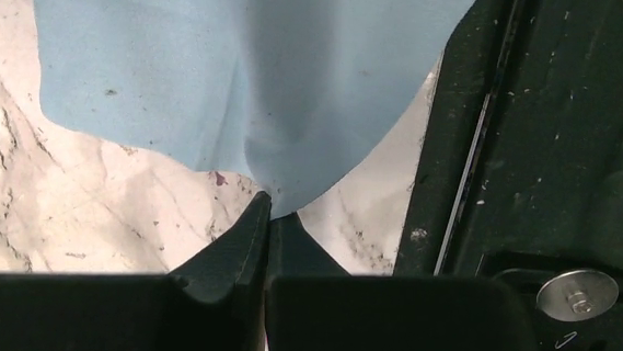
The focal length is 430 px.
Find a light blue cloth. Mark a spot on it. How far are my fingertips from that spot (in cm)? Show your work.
Where the fingertips would meet: at (276, 189), depth ≈ 14.9 cm
Light blue cloth: at (246, 20), depth ≈ 13.3 cm
Ahead = object depth - fingertip depth = 13.3 - 14.9 = -1.6 cm
Right of the fingertips ≈ -0.9 cm
Down from the fingertips ≈ -5.4 cm
Distance = √(ahead² + right² + down²) = √((-1.6)² + (-0.9)² + (-5.4)²) = 5.7 cm
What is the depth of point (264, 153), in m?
0.15
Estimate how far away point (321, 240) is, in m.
0.18
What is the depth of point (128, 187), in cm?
17.4
